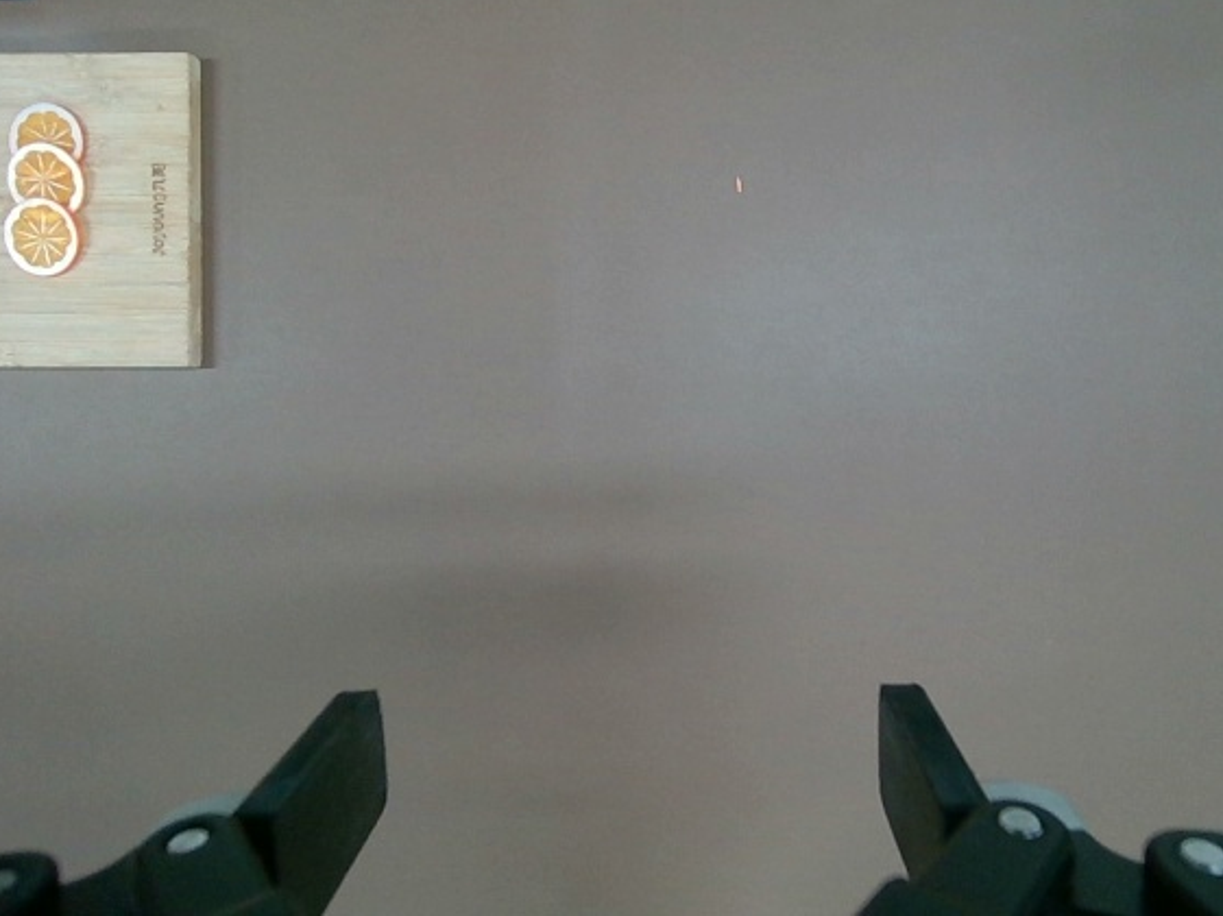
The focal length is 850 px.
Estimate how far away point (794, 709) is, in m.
0.634
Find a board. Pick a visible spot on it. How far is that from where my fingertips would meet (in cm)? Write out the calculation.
Where the fingertips would meet: pixel (632, 703), depth ≈ 16.4 cm
Board: pixel (127, 304), depth ≈ 63.7 cm
Ahead = object depth - fingertip depth = 63.7 - 16.4 = 47.3 cm
Right of the fingertips ≈ -41.6 cm
Down from the fingertips ≈ -13.0 cm
Distance = √(ahead² + right² + down²) = √(47.3² + (-41.6)² + (-13.0)²) = 64.3 cm
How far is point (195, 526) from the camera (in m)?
0.649
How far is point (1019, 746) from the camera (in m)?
0.627
